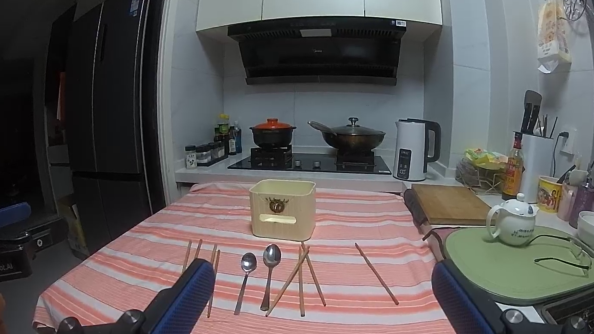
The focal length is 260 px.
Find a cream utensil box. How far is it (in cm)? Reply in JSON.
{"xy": [282, 205], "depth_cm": 65.1}
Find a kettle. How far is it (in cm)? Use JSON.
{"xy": [411, 160], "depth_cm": 100.4}
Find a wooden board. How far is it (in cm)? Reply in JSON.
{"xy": [447, 205], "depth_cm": 69.9}
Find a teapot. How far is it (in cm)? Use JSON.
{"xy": [516, 217], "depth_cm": 44.1}
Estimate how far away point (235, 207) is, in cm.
87.4
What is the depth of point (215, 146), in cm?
134.8
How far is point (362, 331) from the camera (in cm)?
37.1
